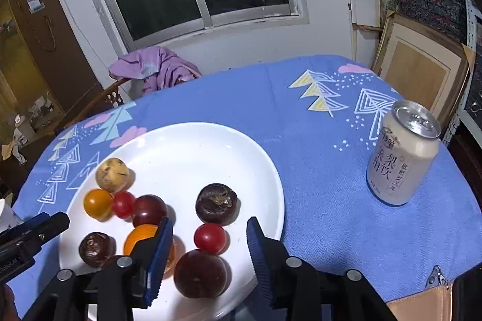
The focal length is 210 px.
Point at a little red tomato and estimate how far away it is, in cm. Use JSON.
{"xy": [210, 238], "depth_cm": 16.3}
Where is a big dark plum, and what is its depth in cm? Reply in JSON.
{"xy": [201, 273], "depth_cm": 13.2}
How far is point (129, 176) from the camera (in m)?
0.273
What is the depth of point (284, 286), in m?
0.063
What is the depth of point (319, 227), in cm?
17.1
